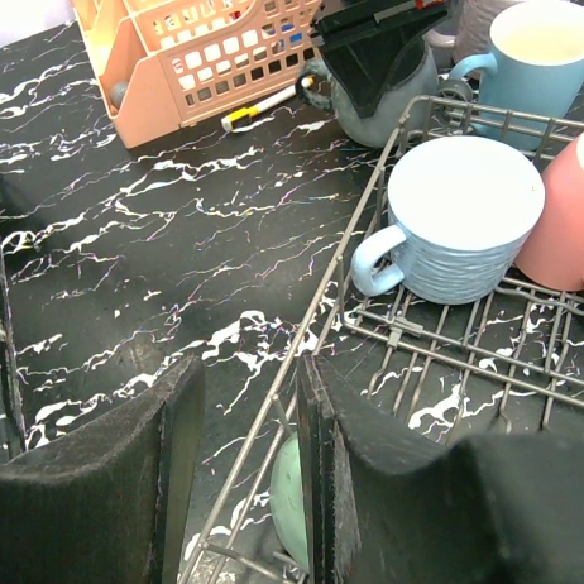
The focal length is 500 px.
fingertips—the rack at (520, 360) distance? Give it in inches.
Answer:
roughly 11.2 inches
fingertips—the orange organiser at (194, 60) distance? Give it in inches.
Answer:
roughly 17.5 inches
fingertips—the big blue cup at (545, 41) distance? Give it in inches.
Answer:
roughly 15.5 inches
